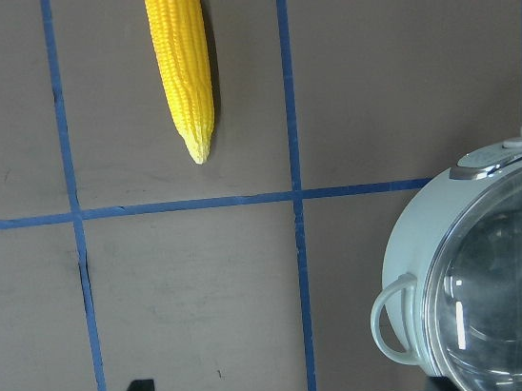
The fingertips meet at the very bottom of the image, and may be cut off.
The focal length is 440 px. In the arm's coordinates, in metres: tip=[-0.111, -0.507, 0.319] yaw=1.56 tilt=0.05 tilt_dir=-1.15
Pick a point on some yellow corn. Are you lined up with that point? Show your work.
Yellow corn: pixel (176, 19)
Spot straight below the gripper: (277, 245)
Offset right in the image ≈ -0.090 m
Offset up in the image ≈ 0.218 m
Image right, in the arm's axes = (cos(yaw), sin(yaw)) = (cos(1.56), sin(1.56)) = (0.011, 1.000)
Image up, in the arm's axes = (-sin(yaw), cos(yaw)) = (-1.000, 0.011)
Move = offset right × image right + offset up × image up = -0.090 × (0.011, 1.000) + 0.218 × (-1.000, 0.011) = (-0.219, -0.088) m
Target = tip + move = (-0.111, -0.507) + (-0.219, -0.088) = (-0.330, -0.595) m
Distance to move = √((-0.219)² + (-0.088)²) = 0.236 m
Lined up (within 0.02 m)? 0.236 ≥ 0.02, so no
